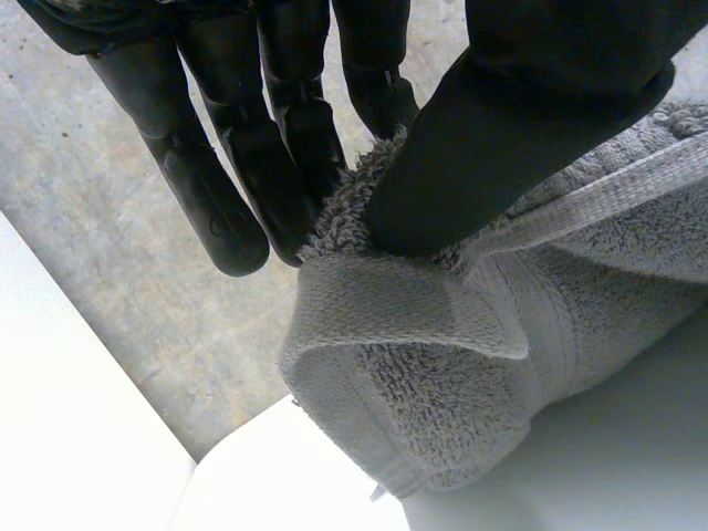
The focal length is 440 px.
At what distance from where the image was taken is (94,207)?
0.588m

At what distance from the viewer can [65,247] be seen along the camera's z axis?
588mm

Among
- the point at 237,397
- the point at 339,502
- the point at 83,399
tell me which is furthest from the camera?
the point at 237,397

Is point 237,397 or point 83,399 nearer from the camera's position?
point 83,399

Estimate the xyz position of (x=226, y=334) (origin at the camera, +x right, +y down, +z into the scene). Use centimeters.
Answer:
(-18.6, 9.5, 62.8)

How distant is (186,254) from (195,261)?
1.5 cm

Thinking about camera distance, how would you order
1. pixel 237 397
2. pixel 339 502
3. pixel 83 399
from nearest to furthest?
pixel 339 502, pixel 83 399, pixel 237 397

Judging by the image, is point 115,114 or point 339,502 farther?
point 115,114

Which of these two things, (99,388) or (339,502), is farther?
(99,388)

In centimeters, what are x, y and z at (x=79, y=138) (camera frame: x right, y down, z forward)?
(-37.0, -17.5, 57.7)

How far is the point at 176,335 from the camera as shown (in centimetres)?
61.9

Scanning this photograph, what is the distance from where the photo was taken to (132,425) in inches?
21.25

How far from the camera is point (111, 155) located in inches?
23.01

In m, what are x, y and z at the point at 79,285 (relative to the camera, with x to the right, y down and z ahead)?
(-0.381, 0.023, 0.595)

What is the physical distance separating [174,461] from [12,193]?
417mm

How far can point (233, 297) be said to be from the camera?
24.58 inches

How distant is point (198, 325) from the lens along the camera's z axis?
0.622m

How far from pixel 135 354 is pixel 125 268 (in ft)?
0.406

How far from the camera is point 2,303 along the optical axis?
468 millimetres

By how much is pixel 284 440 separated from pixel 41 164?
0.484 meters

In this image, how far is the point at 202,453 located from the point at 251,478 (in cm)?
19.1

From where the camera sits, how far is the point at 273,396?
2.111ft

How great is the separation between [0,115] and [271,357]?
481 mm
